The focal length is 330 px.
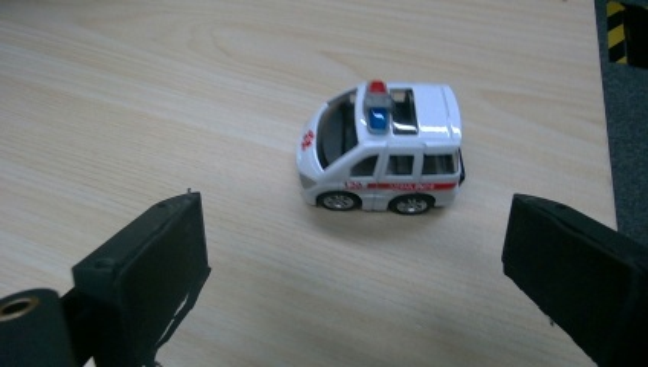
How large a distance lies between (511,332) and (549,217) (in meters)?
0.06

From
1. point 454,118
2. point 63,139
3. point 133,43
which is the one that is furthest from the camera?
point 133,43

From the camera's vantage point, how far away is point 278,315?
0.385ft

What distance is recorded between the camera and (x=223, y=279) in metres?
0.12

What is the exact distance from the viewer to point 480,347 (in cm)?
11.1

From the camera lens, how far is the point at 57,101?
17.3 centimetres

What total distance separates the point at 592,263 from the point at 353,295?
74 millimetres

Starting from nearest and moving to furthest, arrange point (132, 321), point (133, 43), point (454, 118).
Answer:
point (132, 321) → point (454, 118) → point (133, 43)

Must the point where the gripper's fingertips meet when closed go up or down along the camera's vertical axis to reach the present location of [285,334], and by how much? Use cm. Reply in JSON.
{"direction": "down", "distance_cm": 4.6}

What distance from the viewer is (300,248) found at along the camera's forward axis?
130mm

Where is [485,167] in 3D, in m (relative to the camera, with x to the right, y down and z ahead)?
(0.071, -0.007, 0.146)

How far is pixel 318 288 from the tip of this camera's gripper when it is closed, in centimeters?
3.5

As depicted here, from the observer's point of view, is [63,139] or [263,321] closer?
[263,321]

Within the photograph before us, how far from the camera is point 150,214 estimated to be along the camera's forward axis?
0.235ft

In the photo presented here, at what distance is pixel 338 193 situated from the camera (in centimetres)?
12.5

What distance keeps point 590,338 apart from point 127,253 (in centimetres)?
8.9

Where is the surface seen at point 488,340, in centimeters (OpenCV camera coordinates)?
(5.6, 5.3, 11.2)

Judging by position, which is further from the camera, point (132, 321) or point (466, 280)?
point (466, 280)

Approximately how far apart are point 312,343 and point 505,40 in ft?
0.62

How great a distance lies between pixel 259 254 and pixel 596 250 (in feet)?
0.34

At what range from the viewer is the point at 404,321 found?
11.5 centimetres

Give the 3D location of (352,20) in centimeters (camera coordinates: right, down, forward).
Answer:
(1.7, -9.9, 20.1)

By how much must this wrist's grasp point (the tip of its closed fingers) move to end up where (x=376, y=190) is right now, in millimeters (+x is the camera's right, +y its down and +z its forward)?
(11, -4, 10)

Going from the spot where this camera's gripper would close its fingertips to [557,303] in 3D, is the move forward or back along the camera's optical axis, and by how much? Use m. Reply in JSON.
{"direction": "back", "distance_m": 0.040}

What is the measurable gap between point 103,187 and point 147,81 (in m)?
0.07

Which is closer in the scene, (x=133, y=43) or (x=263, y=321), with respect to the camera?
(x=263, y=321)

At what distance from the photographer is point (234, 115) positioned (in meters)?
0.17
